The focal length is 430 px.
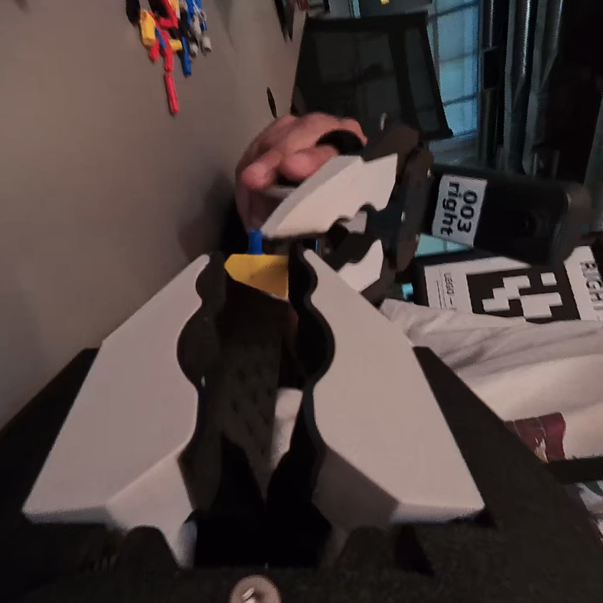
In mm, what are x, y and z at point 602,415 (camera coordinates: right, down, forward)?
(236, 92, 367)

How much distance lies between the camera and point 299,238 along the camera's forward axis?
6.53 inches

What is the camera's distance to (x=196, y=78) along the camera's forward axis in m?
0.31

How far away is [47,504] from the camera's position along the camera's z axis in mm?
60

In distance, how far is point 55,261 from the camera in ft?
0.48

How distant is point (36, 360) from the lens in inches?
5.17

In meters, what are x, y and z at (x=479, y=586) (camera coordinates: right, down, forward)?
(0.022, 0.037, 0.057)

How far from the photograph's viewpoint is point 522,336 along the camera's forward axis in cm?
47.6

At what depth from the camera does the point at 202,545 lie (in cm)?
18.7

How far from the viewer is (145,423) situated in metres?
0.07

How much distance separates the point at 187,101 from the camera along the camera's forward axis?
28.3 centimetres

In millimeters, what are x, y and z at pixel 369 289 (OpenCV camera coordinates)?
(35, -7, 242)
